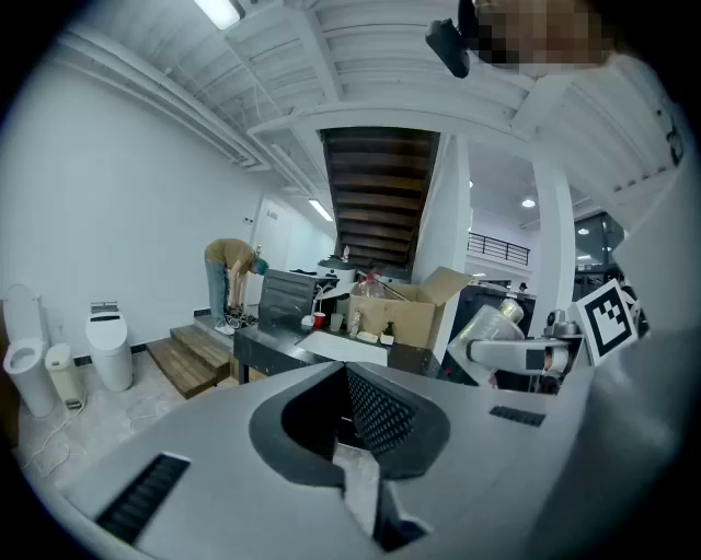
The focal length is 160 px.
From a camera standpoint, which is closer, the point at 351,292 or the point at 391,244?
the point at 351,292

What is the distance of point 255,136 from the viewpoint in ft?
4.61

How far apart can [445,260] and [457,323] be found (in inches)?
21.32

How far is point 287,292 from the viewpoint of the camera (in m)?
1.33

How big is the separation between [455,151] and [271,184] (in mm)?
2980

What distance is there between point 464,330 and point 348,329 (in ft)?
3.17

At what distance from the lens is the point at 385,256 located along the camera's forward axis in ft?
9.99

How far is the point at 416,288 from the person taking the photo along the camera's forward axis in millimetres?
1483

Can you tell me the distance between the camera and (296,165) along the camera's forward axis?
2.07 m

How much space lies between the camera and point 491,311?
0.16 m

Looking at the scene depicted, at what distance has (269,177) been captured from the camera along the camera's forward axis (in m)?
2.63

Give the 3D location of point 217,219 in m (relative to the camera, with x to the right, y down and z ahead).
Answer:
(-1.831, -0.841, 1.881)

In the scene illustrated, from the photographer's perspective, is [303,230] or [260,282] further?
[303,230]

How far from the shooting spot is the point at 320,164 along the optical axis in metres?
2.07

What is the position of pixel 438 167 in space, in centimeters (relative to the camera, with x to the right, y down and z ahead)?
(121.4, -150.0, 180.7)

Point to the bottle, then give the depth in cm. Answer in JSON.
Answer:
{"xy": [492, 325], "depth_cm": 14.8}

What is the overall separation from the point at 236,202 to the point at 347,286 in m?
2.22

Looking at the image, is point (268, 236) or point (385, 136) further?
point (268, 236)
